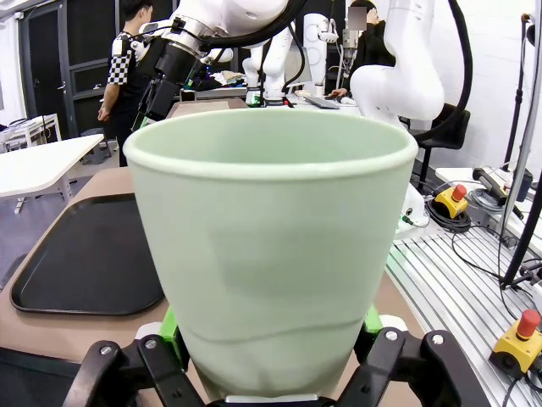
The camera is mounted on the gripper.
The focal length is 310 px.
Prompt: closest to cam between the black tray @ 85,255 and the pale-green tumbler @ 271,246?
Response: Going with the pale-green tumbler.

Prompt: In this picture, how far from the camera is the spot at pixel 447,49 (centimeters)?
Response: The spot at pixel 447,49 sits about 265.2 centimeters away.

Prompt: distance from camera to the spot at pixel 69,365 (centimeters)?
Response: Depth: 24.7 centimeters.

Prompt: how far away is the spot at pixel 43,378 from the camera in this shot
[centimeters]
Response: Depth: 23.1 centimeters.

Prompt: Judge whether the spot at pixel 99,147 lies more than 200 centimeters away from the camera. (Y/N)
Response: Y

